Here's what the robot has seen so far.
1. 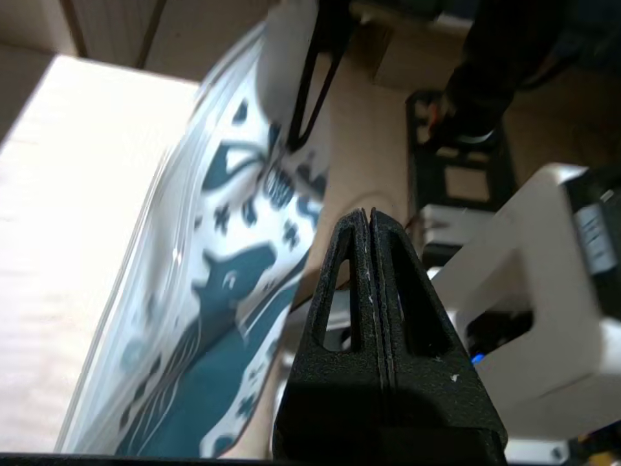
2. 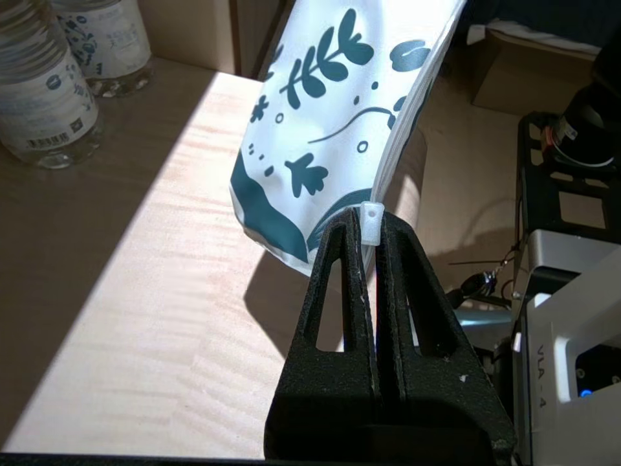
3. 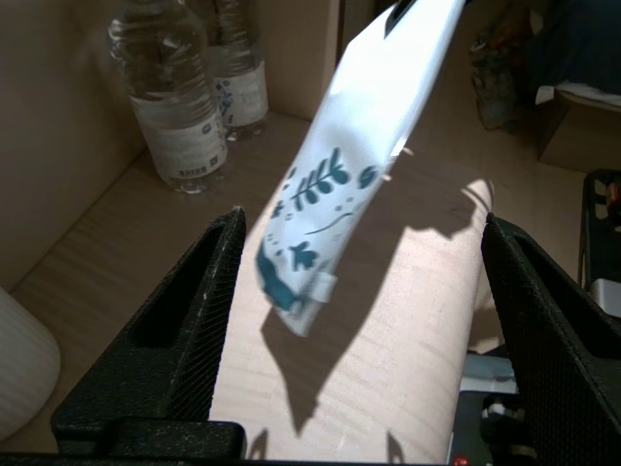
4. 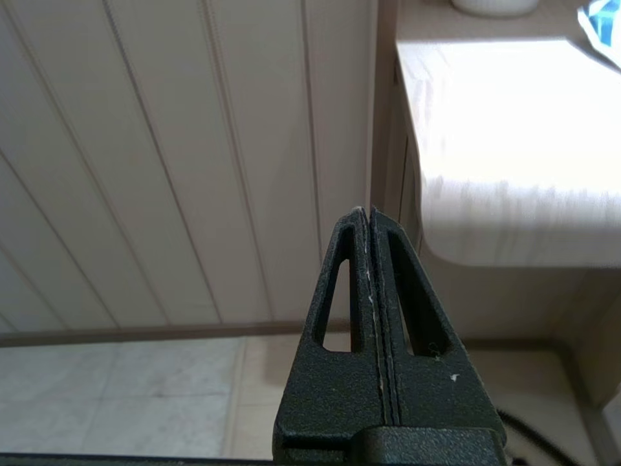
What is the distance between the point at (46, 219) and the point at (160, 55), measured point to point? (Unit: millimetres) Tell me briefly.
445 millimetres or so.

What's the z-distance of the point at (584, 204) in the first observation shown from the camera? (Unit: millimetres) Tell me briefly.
It's roughly 239 millimetres from the lens.

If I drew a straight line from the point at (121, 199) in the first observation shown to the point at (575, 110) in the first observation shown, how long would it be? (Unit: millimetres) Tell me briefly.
Approximately 1946 millimetres.

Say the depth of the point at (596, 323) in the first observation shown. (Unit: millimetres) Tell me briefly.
Estimated at 211 millimetres.

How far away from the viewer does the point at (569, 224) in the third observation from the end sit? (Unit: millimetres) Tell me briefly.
Estimated at 508 millimetres.

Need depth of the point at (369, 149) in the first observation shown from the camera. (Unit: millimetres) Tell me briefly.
I'd say 1419 millimetres.

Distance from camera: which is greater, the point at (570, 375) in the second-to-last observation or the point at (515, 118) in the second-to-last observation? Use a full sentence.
My answer is the point at (515, 118) in the second-to-last observation.

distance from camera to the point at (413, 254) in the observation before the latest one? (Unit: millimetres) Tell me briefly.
About 373 millimetres from the camera.

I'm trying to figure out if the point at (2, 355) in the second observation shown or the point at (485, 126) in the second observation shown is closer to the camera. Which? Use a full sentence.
The point at (2, 355) in the second observation shown is nearer.

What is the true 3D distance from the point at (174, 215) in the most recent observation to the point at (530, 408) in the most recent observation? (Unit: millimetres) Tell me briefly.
~872 millimetres

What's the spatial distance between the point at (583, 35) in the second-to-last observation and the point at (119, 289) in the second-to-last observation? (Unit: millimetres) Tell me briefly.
Straight line: 1313 millimetres.

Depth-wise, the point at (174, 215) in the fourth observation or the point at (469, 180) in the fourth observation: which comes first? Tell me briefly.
The point at (469, 180) in the fourth observation sits closer.

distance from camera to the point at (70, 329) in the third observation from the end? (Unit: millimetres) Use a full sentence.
The camera is 266 millimetres from the point at (70, 329) in the third observation from the end.

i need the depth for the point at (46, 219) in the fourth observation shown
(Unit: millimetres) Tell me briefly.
Roughly 826 millimetres from the viewpoint.

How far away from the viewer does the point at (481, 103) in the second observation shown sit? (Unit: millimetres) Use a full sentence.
The point at (481, 103) in the second observation shown sits about 1501 millimetres away.

